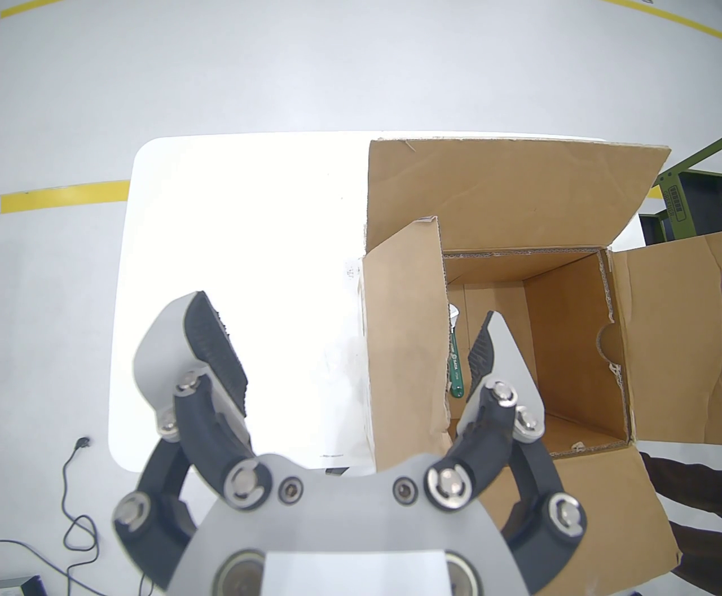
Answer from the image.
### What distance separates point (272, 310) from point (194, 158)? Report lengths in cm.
33.3 centimeters

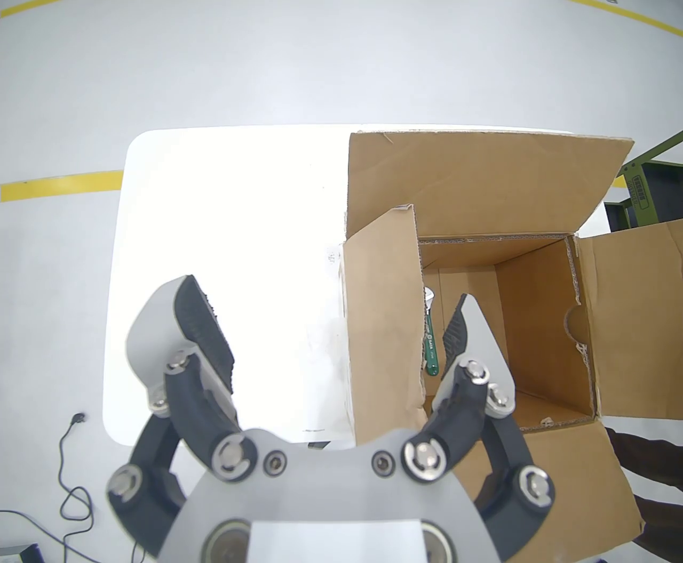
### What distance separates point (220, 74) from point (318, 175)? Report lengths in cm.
34.1 centimeters

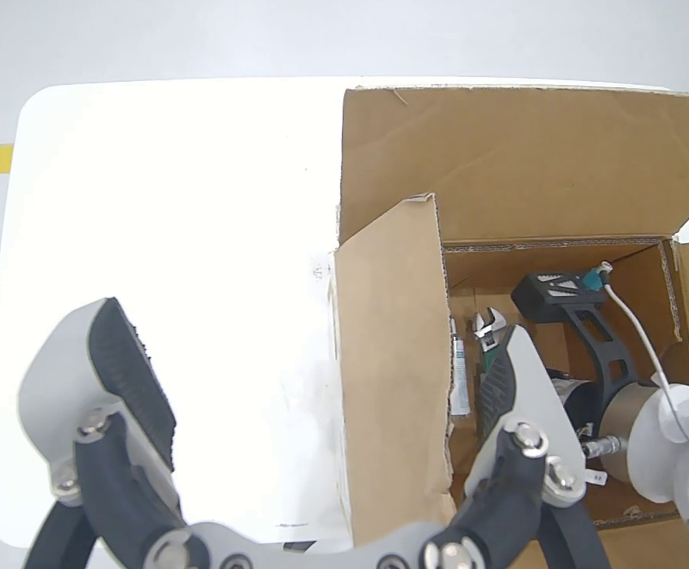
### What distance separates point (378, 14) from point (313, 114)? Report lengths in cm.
21.0 centimeters

